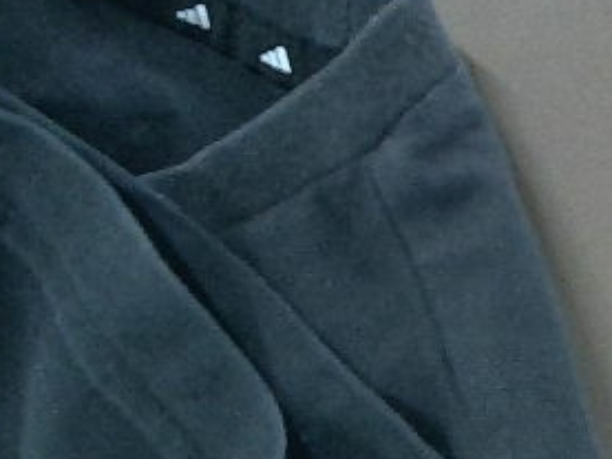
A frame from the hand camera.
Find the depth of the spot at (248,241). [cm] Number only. 19.2
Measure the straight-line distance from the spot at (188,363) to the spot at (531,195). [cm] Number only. 7.0
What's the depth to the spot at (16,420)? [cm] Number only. 20.0
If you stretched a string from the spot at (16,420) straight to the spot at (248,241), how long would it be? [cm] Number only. 5.4
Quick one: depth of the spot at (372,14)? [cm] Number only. 18.4
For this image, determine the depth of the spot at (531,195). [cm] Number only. 18.8
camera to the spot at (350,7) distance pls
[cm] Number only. 18.6
